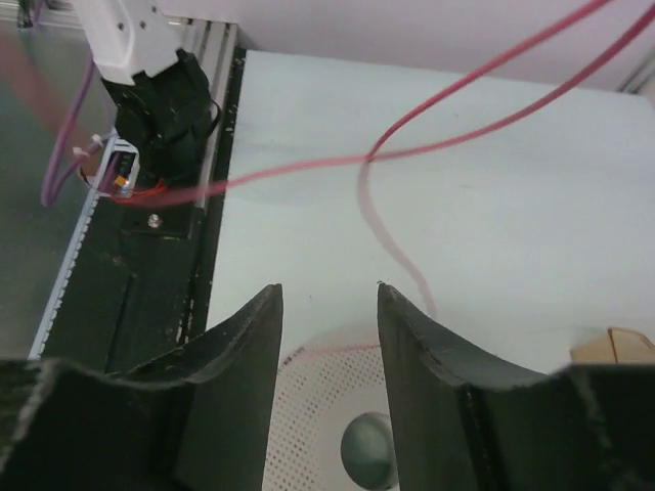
<question>Compared to point x=129, y=242, how much farther from the lens is the pale table seen at x=532, y=235?</question>
<answer>3.3 in farther.</answer>
<question>Can you estimate how far point x=242, y=435 is from the pale table seen at x=532, y=235?</question>
<answer>20.3 in or so.</answer>
<question>Point x=242, y=435 and point x=591, y=178: which one is nearer to the camera?</question>
<answer>Point x=242, y=435 is in front.</answer>
<question>So how far is point x=419, y=222 from point x=129, y=242?</question>
<answer>I'd say 13.2 in.</answer>
<question>Work out how far point x=419, y=222 is from the camera's viewpoint.</question>
<answer>Looks like 19.6 in.</answer>
